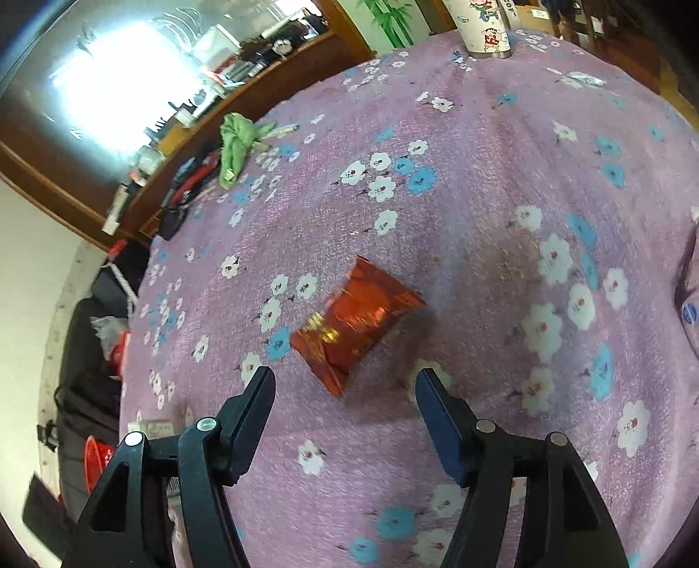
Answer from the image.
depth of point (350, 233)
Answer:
Maybe 192 millimeters.
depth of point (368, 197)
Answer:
Maybe 197 millimeters.
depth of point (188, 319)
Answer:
Maybe 265 millimeters.
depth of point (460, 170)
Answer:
Maybe 163 millimeters.
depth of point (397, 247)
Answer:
Maybe 167 millimeters.
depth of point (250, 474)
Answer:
Maybe 151 millimeters.
